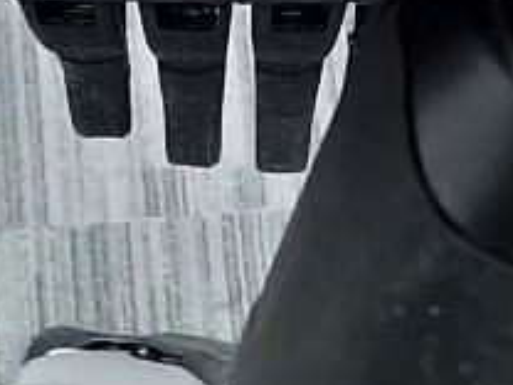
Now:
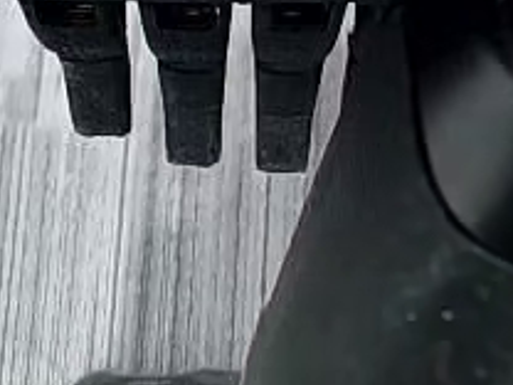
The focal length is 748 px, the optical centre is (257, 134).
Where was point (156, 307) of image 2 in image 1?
hidden
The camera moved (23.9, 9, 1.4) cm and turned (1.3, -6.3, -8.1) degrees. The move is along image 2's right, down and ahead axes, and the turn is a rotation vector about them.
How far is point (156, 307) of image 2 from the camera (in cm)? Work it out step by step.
Same point in image 1: hidden, so can't triangulate
Depth ~ 59.2 cm
